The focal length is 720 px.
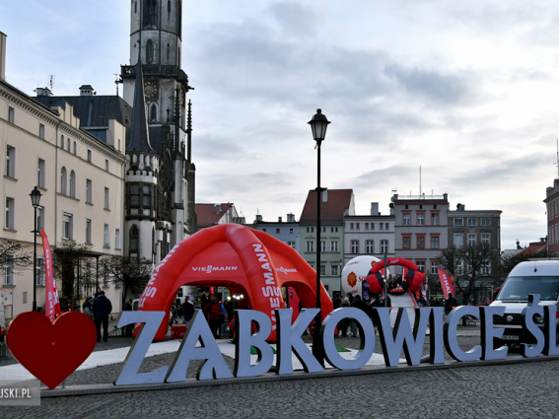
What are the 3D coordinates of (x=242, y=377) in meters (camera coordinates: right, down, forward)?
(-0.66, 2.97, 12.82)

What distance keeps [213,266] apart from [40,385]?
10.6 m

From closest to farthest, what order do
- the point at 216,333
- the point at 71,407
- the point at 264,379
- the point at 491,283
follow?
1. the point at 71,407
2. the point at 264,379
3. the point at 216,333
4. the point at 491,283

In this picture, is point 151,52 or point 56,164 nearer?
point 56,164

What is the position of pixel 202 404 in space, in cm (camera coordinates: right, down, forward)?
(-113, 286, 1062)

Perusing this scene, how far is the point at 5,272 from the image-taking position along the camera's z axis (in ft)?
112

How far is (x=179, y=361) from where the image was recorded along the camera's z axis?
1211 cm

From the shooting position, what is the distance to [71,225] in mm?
43833

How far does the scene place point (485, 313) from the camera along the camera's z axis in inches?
610

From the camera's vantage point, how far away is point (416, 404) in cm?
1053

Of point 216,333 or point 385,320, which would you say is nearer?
point 385,320

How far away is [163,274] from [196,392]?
410 inches

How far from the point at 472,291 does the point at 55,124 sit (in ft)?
106

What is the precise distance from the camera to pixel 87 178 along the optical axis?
46957 mm

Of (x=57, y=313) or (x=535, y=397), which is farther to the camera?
(x=57, y=313)

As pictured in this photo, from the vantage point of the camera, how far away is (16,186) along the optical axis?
117 feet

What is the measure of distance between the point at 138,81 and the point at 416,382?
171 ft

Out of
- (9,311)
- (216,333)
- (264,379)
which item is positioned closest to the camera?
(264,379)

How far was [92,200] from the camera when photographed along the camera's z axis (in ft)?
157

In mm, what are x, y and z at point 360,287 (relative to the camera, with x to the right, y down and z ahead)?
(5186, 4995, 46224)

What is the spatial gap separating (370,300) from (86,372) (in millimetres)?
23563

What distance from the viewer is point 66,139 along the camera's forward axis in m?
42.9

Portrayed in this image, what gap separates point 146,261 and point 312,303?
2347 centimetres
